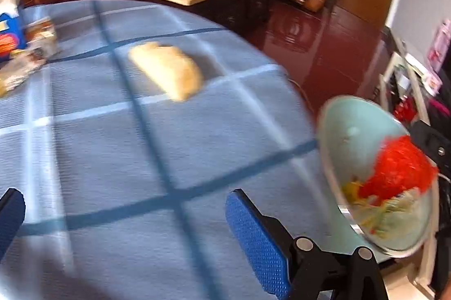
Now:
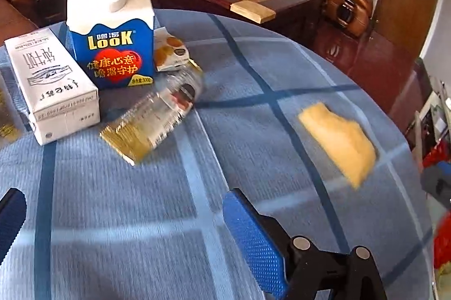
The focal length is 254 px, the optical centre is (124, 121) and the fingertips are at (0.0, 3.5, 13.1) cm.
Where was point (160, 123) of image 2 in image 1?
[13, 74]
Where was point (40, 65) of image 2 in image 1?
out of view
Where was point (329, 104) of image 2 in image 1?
[168, 43]
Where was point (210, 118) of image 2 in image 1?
[57, 67]
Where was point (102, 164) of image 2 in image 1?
out of view
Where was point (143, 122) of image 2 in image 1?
[4, 74]
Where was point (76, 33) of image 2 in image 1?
out of view
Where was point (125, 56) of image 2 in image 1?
[4, 38]
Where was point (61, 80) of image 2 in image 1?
out of view
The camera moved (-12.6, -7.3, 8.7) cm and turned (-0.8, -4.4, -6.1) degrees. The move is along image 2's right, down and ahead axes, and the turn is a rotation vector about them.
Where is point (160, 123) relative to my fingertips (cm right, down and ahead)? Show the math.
In image 1: (13, 74)
Lens distortion: too large to triangulate
Depth ≈ 19.4 cm
Right of the camera = (x - centre x) * depth / focal length = (160 - 124) * 19.4 / 254 = 2.7 cm
Down from the camera = (y - centre y) * depth / focal length = (123 - 121) * 19.4 / 254 = 0.2 cm
From the fingertips = (right, down, depth) - fingertips = (2.7, 0.2, 19.4) - (0.0, 3.5, 13.1) = (2.7, -3.3, 6.3) cm
Between the fingers? no
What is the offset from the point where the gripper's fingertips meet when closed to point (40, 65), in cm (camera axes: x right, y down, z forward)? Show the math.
In image 1: out of view, so can't triangulate
Depth ≈ 21.1 cm
Right of the camera ≈ -7.4 cm
Down from the camera ≈ -4.9 cm
From the fingertips = (right, down, depth) - fingertips = (-7.4, -4.9, 21.1) - (0.0, 3.5, 13.1) = (-7.4, -8.4, 8.0) cm
Between the fingers? no
